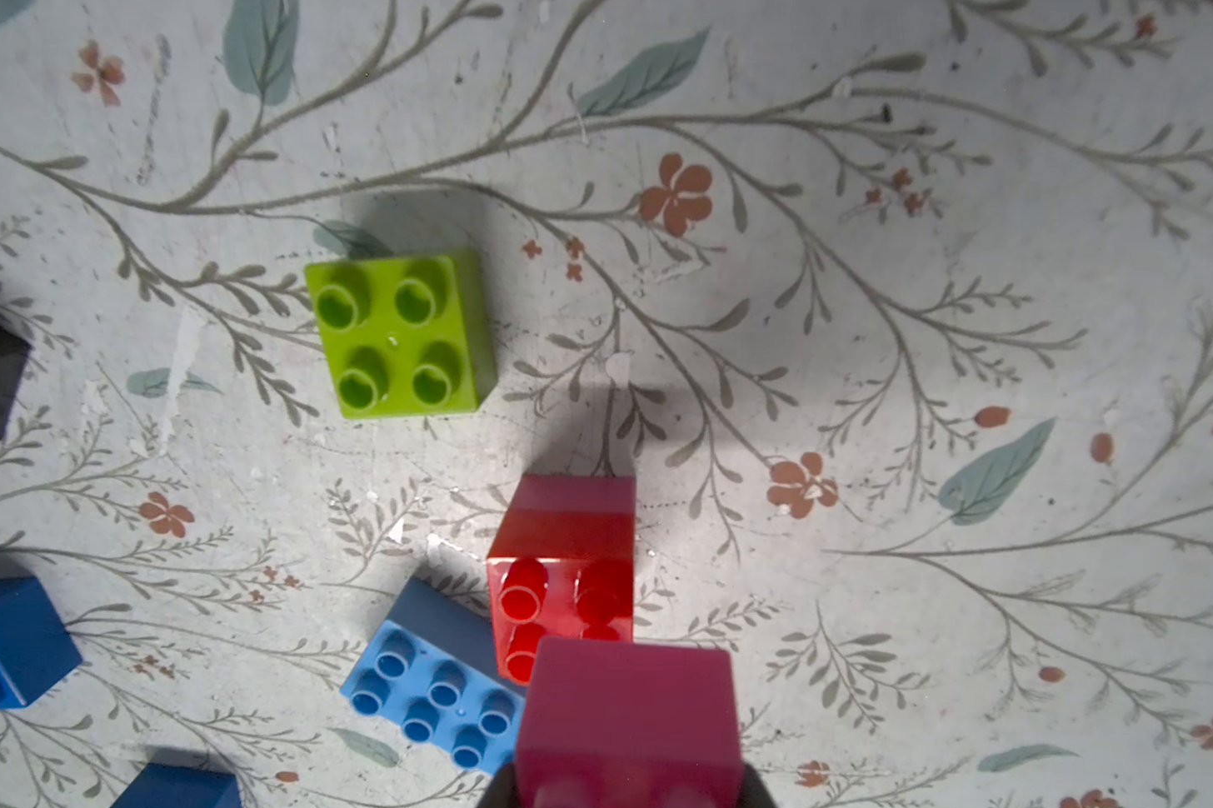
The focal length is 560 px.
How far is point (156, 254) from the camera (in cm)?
13.3
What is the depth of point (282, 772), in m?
0.20
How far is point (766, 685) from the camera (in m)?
0.18
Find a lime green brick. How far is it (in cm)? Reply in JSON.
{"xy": [403, 324], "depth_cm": 11.9}
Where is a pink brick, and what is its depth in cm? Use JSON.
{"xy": [631, 765], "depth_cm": 7.7}
